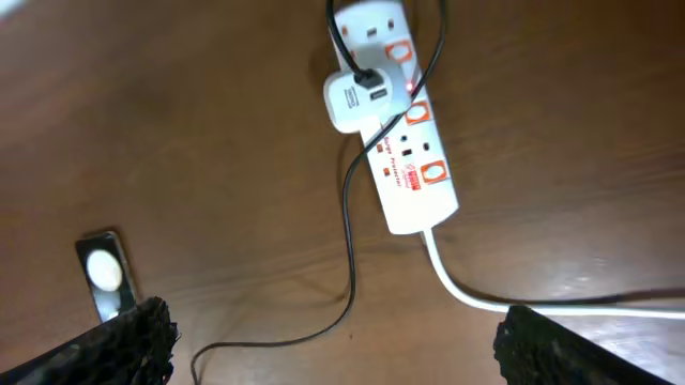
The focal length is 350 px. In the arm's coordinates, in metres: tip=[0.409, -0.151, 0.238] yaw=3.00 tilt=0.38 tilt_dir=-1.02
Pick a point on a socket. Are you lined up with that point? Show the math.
Socket: pixel (401, 139)
Going straight down, the gripper lands at: (404, 196)
Error right in the image ≈ -0.003 m
Error up in the image ≈ 0.051 m
Image right, in the arm's axes = (cos(yaw), sin(yaw)) = (cos(3.00), sin(3.00)) = (-0.990, 0.141)
Image up, in the arm's axes = (-sin(yaw), cos(yaw)) = (-0.141, -0.990)
Move = error right × image right + error up × image up = -0.003 × (-0.990, 0.141) + 0.051 × (-0.141, -0.990) = (-0.004, -0.051) m
New position = tip + move = (0.409, -0.151) + (-0.004, -0.051) = (0.405, -0.202) m
Distance to move = √((-0.004)² + (-0.051)²) = 0.051 m
Lined up (within 0.02 m)? 0.051 ≥ 0.02, so no
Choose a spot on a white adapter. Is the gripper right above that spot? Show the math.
White adapter: pixel (353, 102)
Going straight down, the gripper lands at: (404, 196)
Error right in the image ≈ -0.040 m
Error up in the image ≈ 0.080 m
Image right, in the arm's axes = (cos(yaw), sin(yaw)) = (cos(3.00), sin(3.00)) = (-0.990, 0.141)
Image up, in the arm's axes = (-sin(yaw), cos(yaw)) = (-0.141, -0.990)
Move = error right × image right + error up × image up = -0.040 × (-0.990, 0.141) + 0.080 × (-0.141, -0.990) = (0.028, -0.085) m
New position = tip + move = (0.409, -0.151) + (0.028, -0.085) = (0.437, -0.236) m
Distance to move = √(0.028² + (-0.085)²) = 0.089 m
Lined up (within 0.02 m)? 0.089 ≥ 0.02, so no
